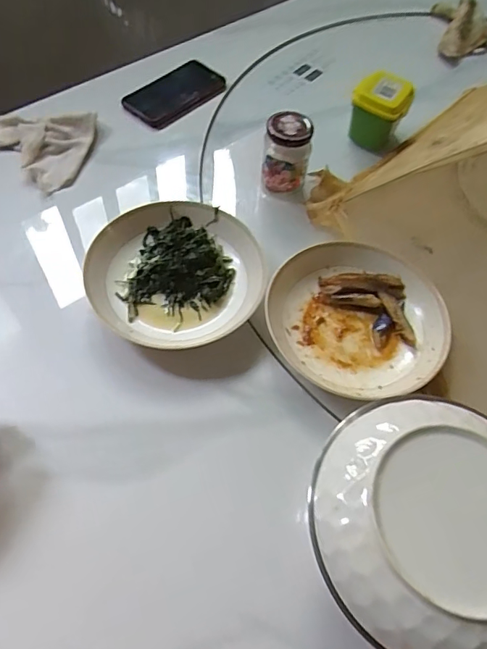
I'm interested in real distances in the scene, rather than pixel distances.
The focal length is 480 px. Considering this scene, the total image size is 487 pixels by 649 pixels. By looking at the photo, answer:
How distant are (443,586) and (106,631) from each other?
0.267m

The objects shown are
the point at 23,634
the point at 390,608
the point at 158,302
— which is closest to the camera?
the point at 390,608

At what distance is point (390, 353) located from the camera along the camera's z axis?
0.537 m

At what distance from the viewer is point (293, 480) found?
18.12 inches

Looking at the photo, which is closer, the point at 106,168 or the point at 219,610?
the point at 219,610

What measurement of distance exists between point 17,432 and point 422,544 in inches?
14.76

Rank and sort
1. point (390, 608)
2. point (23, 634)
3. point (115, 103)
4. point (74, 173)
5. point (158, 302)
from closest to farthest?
point (390, 608) → point (23, 634) → point (158, 302) → point (74, 173) → point (115, 103)

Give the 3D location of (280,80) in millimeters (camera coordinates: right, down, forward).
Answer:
(64, -421, 829)

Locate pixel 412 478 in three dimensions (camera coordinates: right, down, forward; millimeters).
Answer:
(127, 116, 362)

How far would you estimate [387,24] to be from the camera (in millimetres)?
998

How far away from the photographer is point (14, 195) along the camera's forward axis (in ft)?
2.114

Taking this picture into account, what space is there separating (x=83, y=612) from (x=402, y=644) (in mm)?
253

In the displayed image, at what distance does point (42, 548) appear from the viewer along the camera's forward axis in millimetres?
419

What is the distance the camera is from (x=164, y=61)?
80.2 centimetres

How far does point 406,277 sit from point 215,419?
0.287m

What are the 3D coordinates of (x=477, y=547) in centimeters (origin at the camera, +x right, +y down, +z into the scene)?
(16.4, 15.7, 33.7)

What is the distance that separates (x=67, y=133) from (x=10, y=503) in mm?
505

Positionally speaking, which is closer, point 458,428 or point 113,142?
point 458,428

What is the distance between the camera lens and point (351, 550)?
343 mm

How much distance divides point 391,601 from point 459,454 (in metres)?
0.120

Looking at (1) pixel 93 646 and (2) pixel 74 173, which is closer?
(1) pixel 93 646

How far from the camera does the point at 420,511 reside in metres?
0.349

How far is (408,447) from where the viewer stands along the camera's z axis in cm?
37.5
